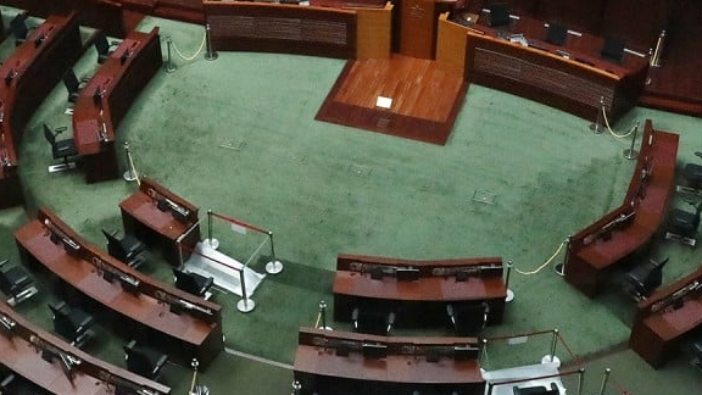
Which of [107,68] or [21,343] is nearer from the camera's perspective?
[21,343]

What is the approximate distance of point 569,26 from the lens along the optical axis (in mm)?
14659

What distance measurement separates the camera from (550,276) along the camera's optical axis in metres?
11.7

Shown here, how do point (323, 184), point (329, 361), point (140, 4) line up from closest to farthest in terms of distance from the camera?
point (329, 361) < point (323, 184) < point (140, 4)

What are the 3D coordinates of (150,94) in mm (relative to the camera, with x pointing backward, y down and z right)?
(-14114, -1293, -2513)

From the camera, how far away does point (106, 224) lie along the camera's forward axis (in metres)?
12.3

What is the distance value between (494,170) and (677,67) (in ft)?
9.90

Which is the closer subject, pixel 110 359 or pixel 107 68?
pixel 110 359

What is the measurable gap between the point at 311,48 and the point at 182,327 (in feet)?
17.6

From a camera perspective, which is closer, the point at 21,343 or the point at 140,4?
the point at 21,343

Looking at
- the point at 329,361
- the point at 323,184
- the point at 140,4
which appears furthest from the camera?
the point at 140,4

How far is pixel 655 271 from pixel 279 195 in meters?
4.16

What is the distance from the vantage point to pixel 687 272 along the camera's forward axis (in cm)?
1176

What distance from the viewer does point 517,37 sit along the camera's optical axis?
46.0 feet

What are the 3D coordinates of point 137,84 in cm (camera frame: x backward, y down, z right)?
(-1398, -140, -266)

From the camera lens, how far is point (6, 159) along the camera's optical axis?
1222 centimetres

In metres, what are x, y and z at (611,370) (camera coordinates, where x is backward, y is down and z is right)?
(-10.71, 1.61, 2.44)

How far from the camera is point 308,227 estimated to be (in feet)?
40.3

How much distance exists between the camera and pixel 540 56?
44.8 feet

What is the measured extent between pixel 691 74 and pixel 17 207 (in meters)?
8.24

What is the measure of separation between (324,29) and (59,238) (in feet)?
16.1

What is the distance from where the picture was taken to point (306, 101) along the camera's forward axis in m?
14.1

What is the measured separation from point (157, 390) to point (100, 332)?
155 centimetres
